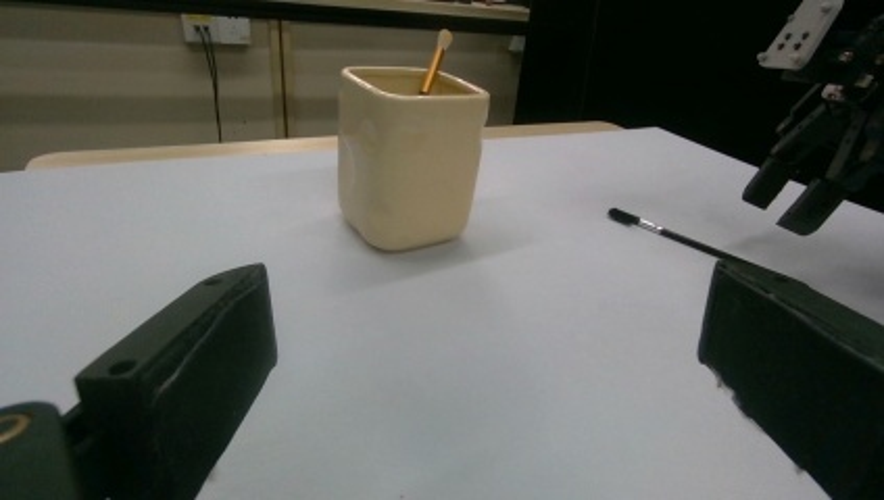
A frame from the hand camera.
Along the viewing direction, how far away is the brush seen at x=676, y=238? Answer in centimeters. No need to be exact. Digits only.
39
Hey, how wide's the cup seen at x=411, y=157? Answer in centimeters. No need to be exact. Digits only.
10
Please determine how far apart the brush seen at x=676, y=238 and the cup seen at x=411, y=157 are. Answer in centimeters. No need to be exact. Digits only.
25
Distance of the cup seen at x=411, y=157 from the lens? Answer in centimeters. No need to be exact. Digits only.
28
